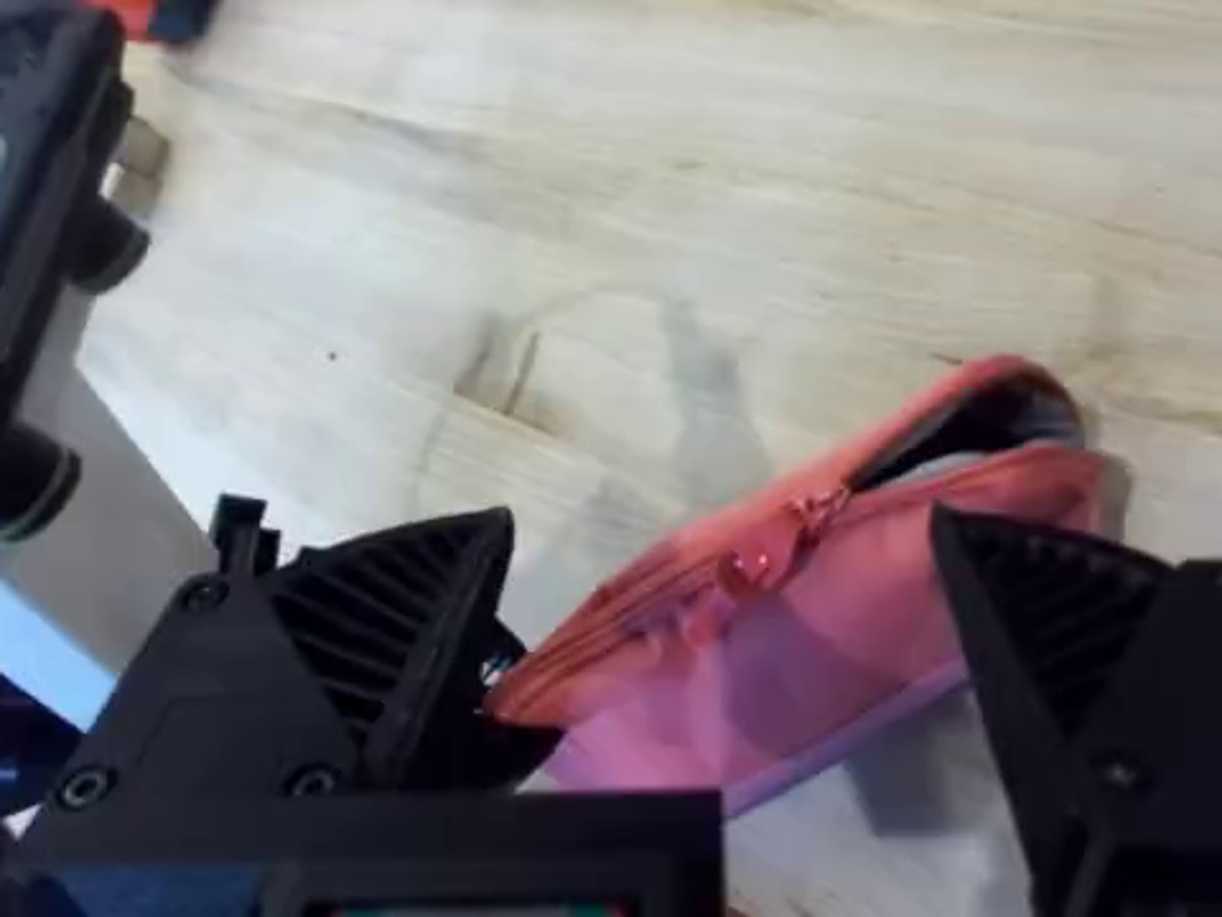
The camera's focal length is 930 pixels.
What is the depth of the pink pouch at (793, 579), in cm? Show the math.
Real size: about 8.2 cm
Edge pixels: (747, 499), (878, 727)
Size in the image = sqrt((878 - 747)^2 + (727 - 499)^2) = 263 px
Depth = focal length * real size / size in the image = 930 * 8.2 / 263 = 29.0 cm
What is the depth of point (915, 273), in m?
0.375
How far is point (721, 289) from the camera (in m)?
0.418
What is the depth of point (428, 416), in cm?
48.8
